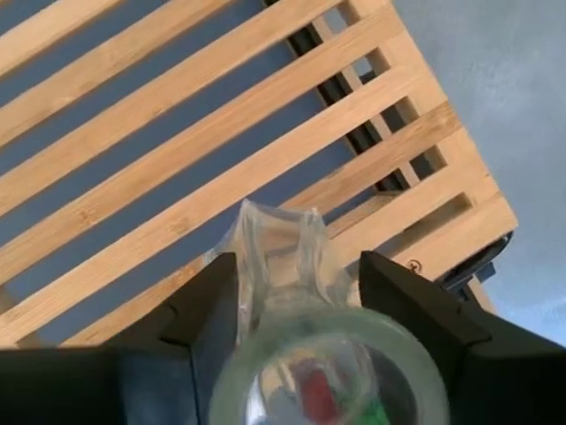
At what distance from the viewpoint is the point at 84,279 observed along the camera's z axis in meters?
0.18

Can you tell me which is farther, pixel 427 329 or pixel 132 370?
pixel 427 329

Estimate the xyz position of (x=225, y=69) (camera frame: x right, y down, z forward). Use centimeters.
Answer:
(-2.7, -6.7, 17.7)

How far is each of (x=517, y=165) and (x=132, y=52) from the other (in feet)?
4.46

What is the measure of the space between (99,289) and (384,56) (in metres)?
0.18

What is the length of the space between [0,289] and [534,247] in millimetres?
1456

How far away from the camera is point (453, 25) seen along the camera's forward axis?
120.4 cm

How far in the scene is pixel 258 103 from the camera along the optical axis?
0.590ft

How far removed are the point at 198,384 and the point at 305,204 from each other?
4.93 inches

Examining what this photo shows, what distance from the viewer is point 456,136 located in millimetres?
188

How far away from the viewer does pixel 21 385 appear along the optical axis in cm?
3.4

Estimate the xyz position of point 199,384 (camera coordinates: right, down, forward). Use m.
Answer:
(-0.015, 0.030, 0.066)

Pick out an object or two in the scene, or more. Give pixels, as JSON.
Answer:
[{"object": "vase", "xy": [277, 241]}]

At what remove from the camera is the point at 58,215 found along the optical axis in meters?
0.17

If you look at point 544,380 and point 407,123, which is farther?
point 407,123

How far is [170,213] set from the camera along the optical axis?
17.9cm

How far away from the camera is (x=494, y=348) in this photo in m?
0.06

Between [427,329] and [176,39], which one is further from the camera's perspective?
[176,39]
